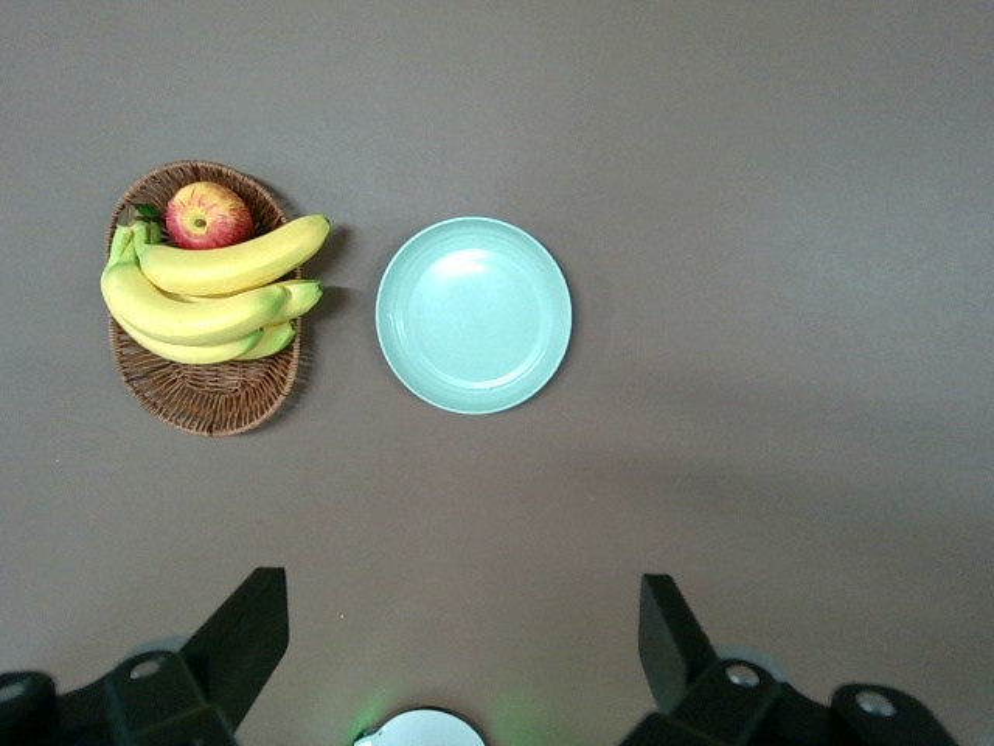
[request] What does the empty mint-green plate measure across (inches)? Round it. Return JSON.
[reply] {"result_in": 8}
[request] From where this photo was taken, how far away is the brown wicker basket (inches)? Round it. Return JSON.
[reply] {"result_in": 26}
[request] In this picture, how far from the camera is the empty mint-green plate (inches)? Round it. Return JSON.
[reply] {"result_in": 25}
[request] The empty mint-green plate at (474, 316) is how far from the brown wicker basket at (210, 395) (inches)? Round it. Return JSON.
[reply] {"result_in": 12}
